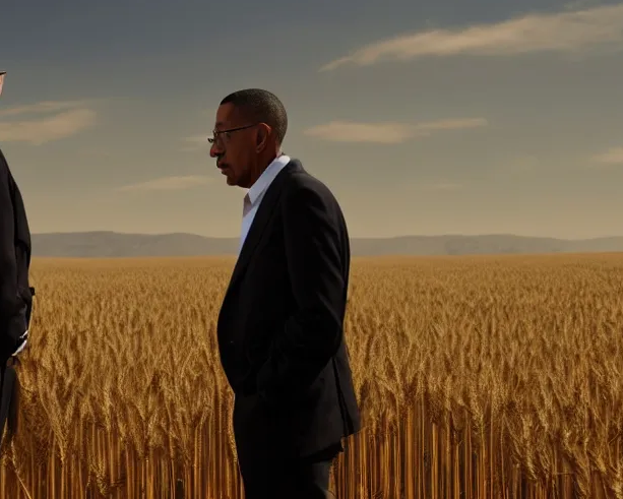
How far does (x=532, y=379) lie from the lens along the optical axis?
451 cm

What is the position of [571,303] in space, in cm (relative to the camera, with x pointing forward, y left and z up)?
(1025, -351, -73)

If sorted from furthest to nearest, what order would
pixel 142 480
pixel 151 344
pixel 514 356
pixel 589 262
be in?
pixel 589 262
pixel 151 344
pixel 514 356
pixel 142 480

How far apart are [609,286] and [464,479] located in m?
13.4

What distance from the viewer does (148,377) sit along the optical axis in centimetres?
410

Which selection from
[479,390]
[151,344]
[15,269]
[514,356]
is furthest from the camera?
[151,344]

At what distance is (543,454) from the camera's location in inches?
107

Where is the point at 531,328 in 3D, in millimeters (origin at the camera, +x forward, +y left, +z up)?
(6409, -1850, -668)

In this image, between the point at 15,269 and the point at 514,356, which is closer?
the point at 15,269

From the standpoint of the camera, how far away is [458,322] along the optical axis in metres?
7.50

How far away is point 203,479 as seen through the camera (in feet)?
10.5

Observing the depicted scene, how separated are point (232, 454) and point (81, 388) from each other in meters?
1.06

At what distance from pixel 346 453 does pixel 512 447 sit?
2.32 feet

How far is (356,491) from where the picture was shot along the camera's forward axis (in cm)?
324

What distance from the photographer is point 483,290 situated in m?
14.6

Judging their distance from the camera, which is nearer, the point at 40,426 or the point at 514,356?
the point at 40,426

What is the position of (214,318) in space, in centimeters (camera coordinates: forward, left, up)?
(833, 106, -76)

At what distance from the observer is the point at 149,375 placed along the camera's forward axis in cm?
415

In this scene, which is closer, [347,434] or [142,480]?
[347,434]

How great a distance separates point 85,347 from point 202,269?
111ft

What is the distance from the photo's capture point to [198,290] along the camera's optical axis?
1580 centimetres

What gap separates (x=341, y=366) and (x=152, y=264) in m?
56.1

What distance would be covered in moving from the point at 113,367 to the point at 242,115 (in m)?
2.72
